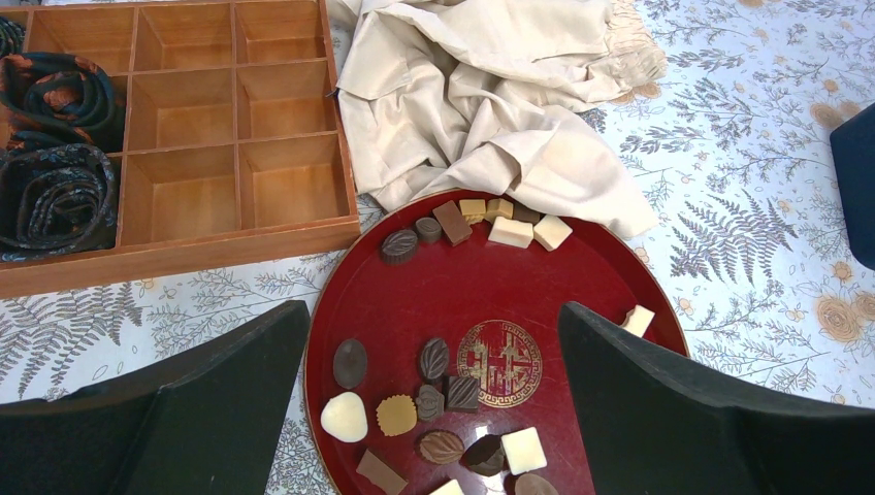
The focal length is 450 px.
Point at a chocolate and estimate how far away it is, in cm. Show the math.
Pixel: (351, 356)
Edge pixels: (350, 339), (350, 389)
Apparent size = 389 - 339 = 50 px
Real size: about 3.6 cm
Distance from the camera = focal length * real size / apparent size = 450 * 3.6 / 50 = 32.4 cm
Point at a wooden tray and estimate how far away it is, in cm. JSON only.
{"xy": [232, 160], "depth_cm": 37.8}
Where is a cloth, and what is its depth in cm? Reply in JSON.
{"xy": [62, 100], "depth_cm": 33.3}
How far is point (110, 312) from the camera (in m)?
0.341
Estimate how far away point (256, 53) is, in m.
0.459
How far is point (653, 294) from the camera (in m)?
0.377
